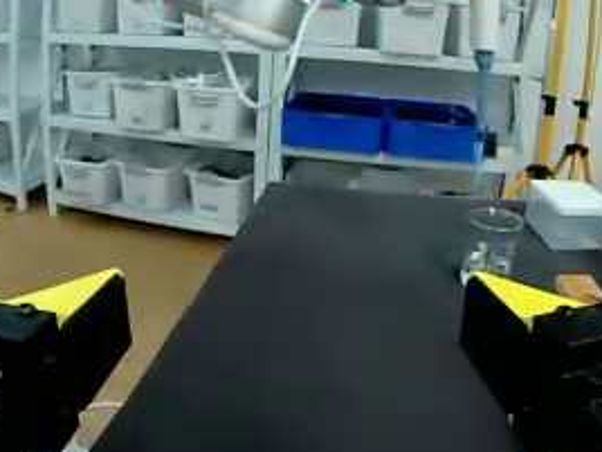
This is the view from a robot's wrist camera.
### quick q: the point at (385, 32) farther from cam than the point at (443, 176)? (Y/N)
N

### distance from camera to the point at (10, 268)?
1.81 m

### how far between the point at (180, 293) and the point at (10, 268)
0.79 m

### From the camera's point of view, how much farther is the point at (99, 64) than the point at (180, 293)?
0.58 m

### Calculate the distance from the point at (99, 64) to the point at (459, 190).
2.11 m

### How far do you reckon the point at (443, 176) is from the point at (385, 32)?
0.87 m

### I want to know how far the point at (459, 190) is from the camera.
2.32 m

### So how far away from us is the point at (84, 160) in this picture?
2.33 m

